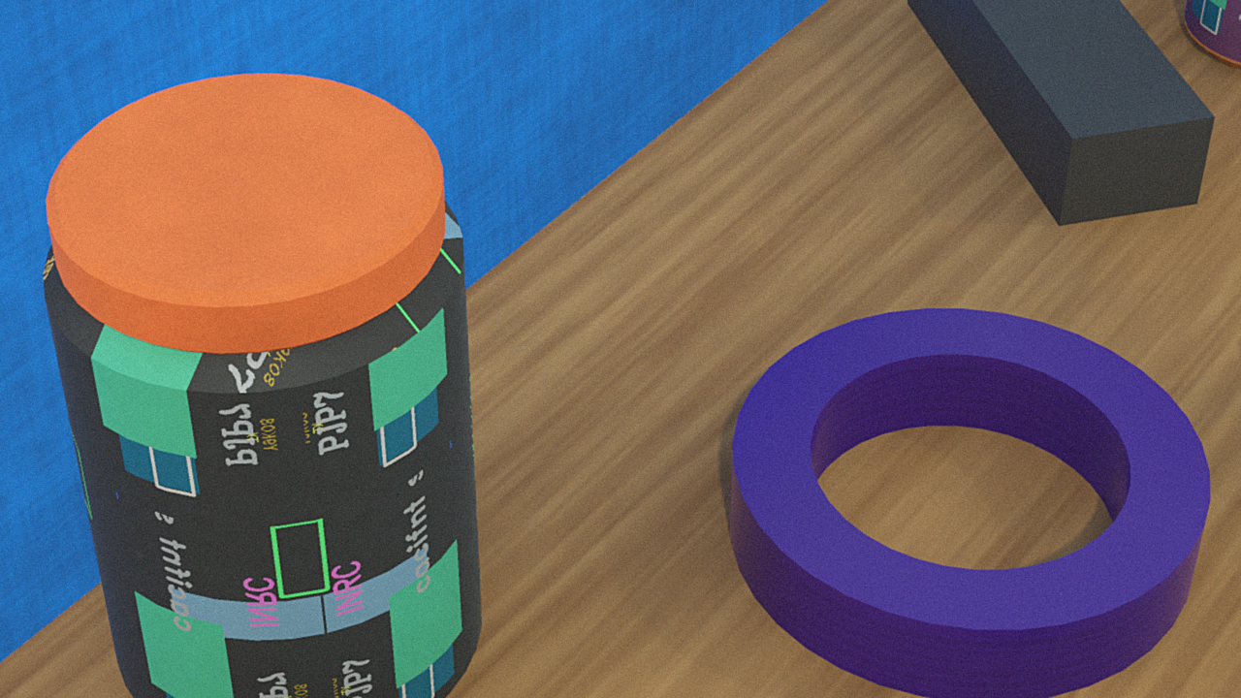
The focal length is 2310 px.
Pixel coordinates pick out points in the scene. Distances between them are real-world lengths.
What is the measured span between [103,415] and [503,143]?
531mm

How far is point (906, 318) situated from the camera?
0.590 meters

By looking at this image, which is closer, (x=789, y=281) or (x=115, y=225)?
(x=115, y=225)

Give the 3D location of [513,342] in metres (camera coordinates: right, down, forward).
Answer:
(-0.029, -0.002, 0.620)

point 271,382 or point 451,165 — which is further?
point 451,165

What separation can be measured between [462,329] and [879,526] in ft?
0.471

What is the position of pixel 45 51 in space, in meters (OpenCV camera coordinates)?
(-0.180, -0.093, 0.724)

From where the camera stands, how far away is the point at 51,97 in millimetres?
734

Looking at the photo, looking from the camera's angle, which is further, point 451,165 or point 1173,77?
point 451,165

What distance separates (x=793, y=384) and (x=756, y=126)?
0.492 feet

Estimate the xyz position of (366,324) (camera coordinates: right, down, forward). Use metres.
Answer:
(-0.048, -0.005, 0.441)

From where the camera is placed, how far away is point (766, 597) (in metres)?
0.541

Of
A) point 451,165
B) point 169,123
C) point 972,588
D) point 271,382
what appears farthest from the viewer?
point 451,165

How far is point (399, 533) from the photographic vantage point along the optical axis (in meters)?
0.472

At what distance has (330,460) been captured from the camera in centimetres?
44.9

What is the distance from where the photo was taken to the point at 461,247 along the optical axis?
46.7 centimetres

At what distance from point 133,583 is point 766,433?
159 mm

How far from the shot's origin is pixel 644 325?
24.64 inches

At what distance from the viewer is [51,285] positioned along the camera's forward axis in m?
0.455

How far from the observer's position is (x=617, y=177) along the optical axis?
678mm

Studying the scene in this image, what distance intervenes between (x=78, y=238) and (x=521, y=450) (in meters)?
0.176

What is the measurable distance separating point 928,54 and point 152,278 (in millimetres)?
364

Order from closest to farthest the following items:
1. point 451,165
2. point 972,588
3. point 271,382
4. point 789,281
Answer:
point 271,382 → point 972,588 → point 789,281 → point 451,165
